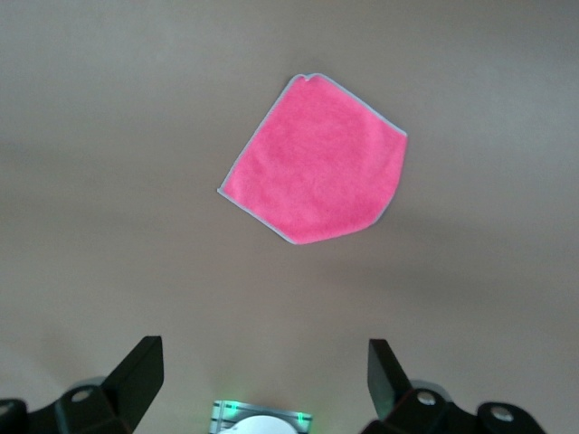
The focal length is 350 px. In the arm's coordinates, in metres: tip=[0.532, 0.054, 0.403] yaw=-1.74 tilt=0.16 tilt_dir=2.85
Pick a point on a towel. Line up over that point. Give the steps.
Towel: pixel (316, 162)
Going straight down, the gripper lands at: (287, 187)
Gap right in the image ≈ 0.046 m
Gap up in the image ≈ 0.039 m
Image right, in the arm's axes = (cos(yaw), sin(yaw)) = (cos(-1.74), sin(-1.74)) = (-0.168, -0.986)
Image up, in the arm's axes = (-sin(yaw), cos(yaw)) = (0.986, -0.168)
Move = gap right * image right + gap up * image up = 0.046 * (-0.168, -0.986) + 0.039 * (0.986, -0.168) = (0.031, -0.052) m
Target = tip + move = (0.532, 0.054) + (0.031, -0.052) = (0.563, 0.002) m
Distance to move = sqrt(0.031^2 + (-0.052)^2) = 0.061 m
Lined up before the move (within 0.02 m)? 0.061 >= 0.02, so no
